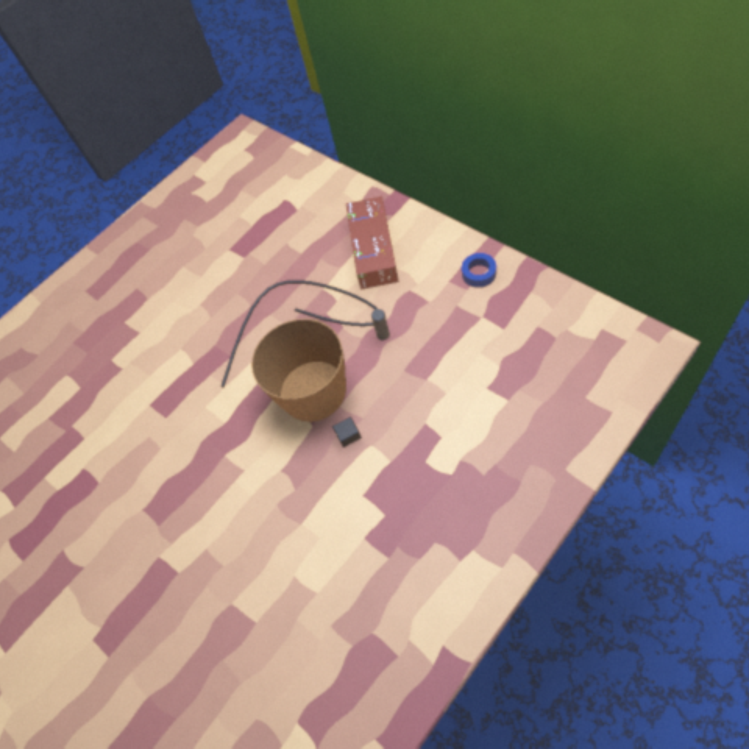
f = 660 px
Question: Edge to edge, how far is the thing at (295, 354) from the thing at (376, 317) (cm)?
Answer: 6.6

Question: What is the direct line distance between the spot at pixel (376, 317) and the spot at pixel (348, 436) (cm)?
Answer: 17.3

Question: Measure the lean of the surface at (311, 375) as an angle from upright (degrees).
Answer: 90

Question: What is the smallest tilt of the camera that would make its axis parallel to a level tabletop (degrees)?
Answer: 59

